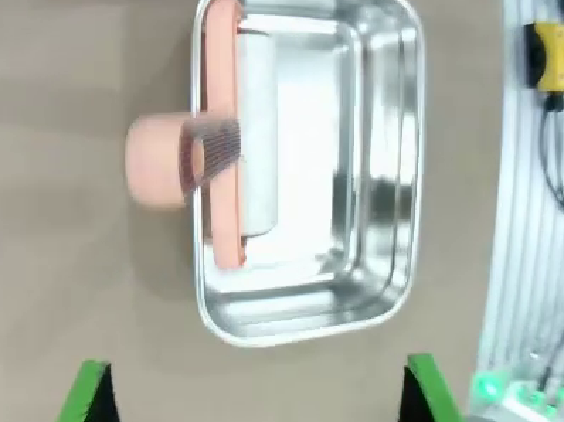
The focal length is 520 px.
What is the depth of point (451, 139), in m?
0.345
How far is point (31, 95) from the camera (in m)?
0.256
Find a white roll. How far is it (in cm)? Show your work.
Location: (257, 46)
Endpoints: (257, 33), (257, 235)
Size in the image = 235 - 33 = 202 px
Actual size ≈ 10.2 cm
Distance from the camera = focal length * actual size / size in the image = 520 * 10.2 / 202 = 26.3 cm
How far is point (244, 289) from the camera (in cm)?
31.2
